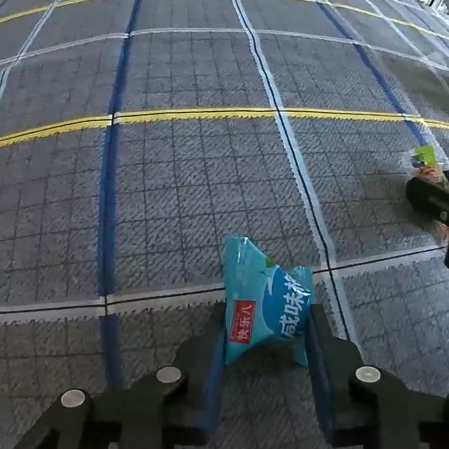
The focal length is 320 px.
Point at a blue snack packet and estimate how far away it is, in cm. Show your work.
Location: (269, 301)
Opposite edges: (225, 299), (312, 301)
Apparent span = sqrt((312 - 225)**2 + (301 - 299)**2) = 87 px
True span ~ 3.0 cm
Depth = focal length * true span / apparent span = 320 * 3.0 / 87 = 11.0 cm
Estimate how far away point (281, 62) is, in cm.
22.8
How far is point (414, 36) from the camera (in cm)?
34.0
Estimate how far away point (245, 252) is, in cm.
11.1
